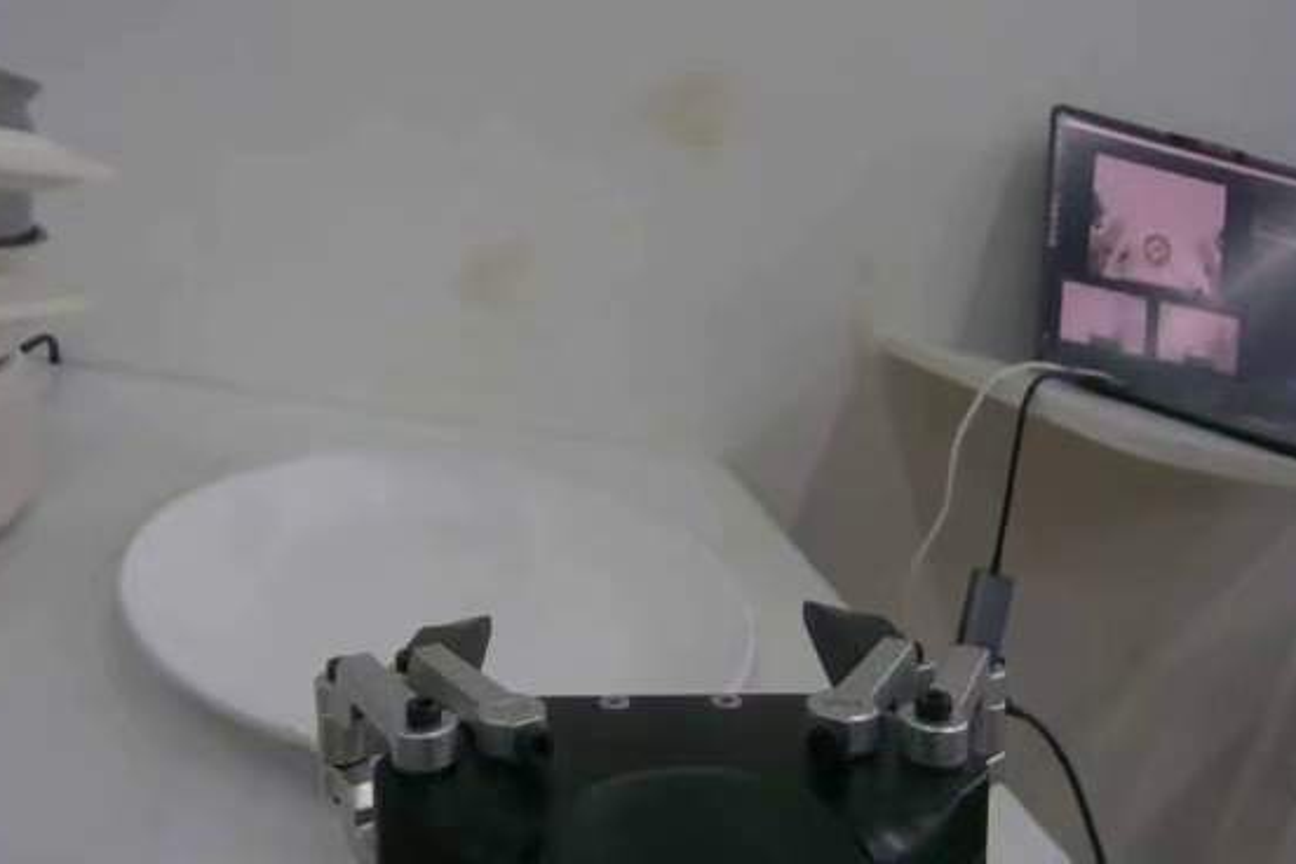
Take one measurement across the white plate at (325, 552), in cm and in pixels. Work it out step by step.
Real size ≈ 30.7 cm
Edges: (131, 625), (711, 549)
Size in pixels = √((711 - 131)² + (625 - 549)²) = 585 px
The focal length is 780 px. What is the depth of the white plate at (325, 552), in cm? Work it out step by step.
Depth = focal length × real size / size in pixels = 780 × 30.7 / 585 = 40.9 cm
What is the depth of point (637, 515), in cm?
52.0
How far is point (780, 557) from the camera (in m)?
0.575
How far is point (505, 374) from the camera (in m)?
0.743
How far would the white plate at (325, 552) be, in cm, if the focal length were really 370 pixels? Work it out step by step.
Depth = focal length × real size / size in pixels = 370 × 30.7 / 585 = 19.4 cm
